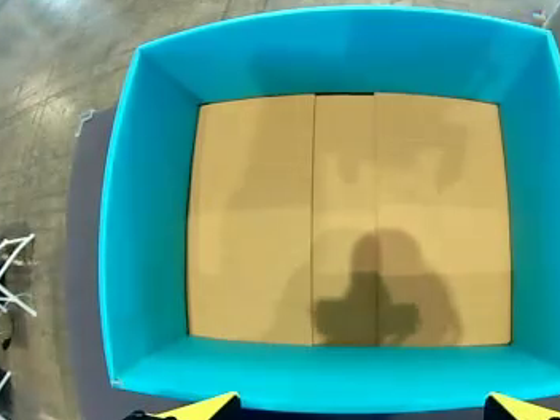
| measured depth of the surface at (89, 202) (m) | 0.437 |
| distance camera to the surface at (374, 190) (m) | 0.335 |
| range to the box at (353, 42) (m) | 0.273 |
| distance the box at (353, 42) to the surface at (447, 368) (m) | 0.295 |
| distance camera to the surface at (288, 311) (m) | 0.334 |
| distance from the surface at (89, 202) to the surface at (202, 72) (m) | 0.251 |
